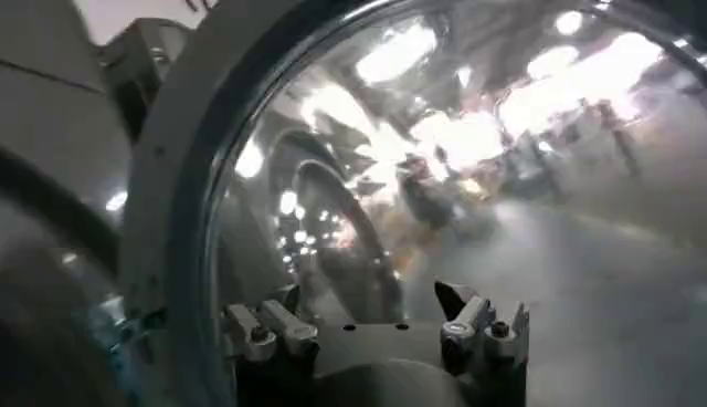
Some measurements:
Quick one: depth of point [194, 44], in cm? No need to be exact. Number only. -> 15
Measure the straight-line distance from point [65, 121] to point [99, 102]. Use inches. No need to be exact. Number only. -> 2
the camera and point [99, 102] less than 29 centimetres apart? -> no
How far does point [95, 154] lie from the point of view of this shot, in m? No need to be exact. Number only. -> 0.34
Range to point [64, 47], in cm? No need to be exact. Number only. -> 36
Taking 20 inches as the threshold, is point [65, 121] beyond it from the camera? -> no
